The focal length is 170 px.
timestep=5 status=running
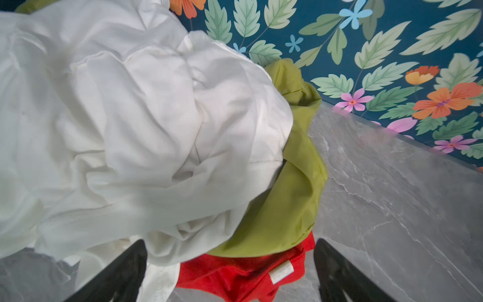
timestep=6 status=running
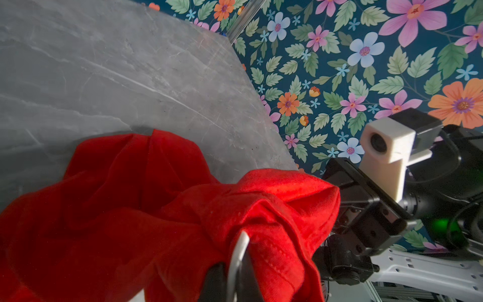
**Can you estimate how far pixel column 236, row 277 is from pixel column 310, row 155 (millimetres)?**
Approximately 704mm

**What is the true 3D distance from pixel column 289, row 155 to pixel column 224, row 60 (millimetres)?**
Approximately 411mm

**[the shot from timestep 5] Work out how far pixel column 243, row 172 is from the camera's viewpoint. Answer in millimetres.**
Approximately 139mm

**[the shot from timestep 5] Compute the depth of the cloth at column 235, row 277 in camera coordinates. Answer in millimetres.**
Approximately 173mm

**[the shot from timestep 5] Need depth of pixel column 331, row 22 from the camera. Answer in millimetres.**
Approximately 254mm

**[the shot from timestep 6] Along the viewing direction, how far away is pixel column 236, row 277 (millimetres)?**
Approximately 69mm

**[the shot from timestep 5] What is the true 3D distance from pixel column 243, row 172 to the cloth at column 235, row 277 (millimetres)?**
Approximately 109mm

